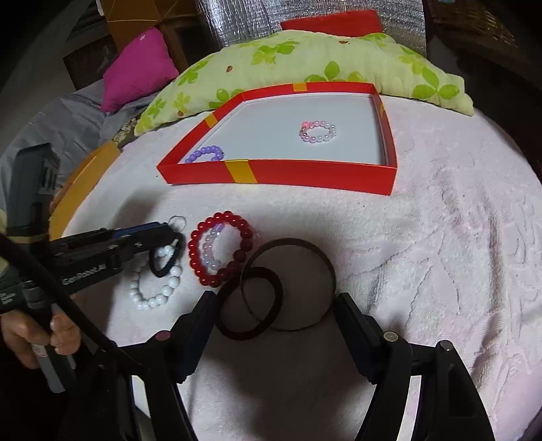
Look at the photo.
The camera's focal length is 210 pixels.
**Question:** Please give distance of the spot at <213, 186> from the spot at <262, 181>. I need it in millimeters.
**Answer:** about 60 mm

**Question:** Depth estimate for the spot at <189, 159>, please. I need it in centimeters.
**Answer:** about 26 cm

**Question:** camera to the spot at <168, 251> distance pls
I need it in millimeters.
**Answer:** about 174 mm

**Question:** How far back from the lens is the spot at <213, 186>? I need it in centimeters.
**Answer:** about 22 cm

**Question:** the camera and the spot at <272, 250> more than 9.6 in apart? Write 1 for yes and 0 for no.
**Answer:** 0

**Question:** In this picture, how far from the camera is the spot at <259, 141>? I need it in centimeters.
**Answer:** about 24 cm

